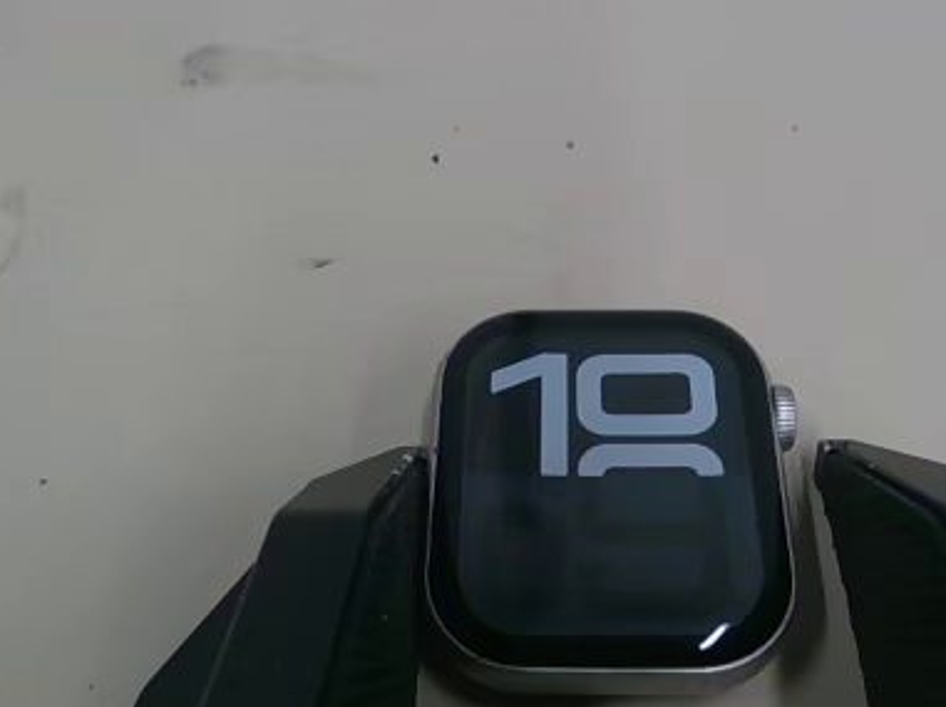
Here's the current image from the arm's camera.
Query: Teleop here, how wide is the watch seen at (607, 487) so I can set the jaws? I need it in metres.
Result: 0.033 metres.
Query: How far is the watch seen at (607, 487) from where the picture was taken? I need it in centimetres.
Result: 9.2 centimetres.
